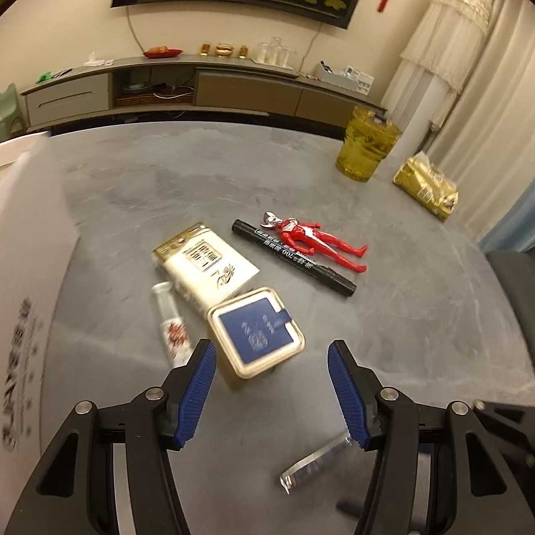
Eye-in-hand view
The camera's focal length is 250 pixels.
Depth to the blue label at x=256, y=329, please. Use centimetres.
The camera is 15 centimetres from the blue label at x=256, y=329.
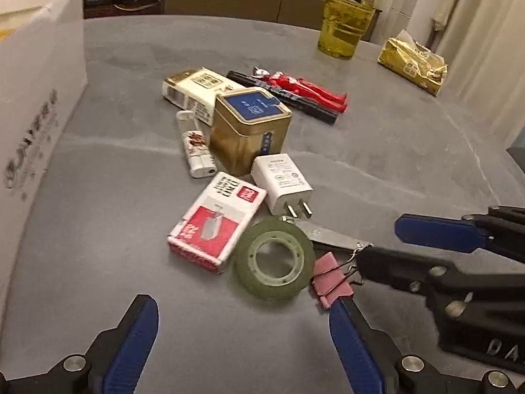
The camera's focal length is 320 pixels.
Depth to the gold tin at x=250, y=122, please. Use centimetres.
The camera is 22 centimetres from the gold tin at x=250, y=122.
